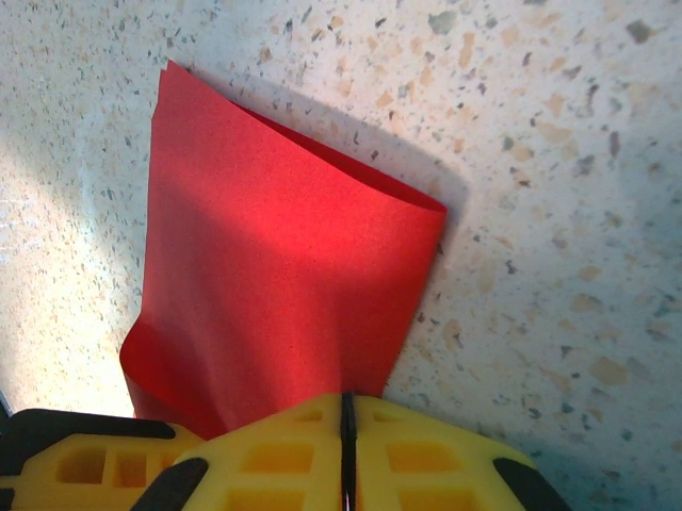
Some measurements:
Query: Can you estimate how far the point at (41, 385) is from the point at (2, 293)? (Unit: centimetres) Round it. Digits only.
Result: 8
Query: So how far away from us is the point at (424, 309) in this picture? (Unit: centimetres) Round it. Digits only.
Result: 8
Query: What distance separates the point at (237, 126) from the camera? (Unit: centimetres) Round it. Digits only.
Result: 10
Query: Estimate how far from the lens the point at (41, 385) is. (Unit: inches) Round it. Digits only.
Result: 11
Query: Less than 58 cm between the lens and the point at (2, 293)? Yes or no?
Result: Yes
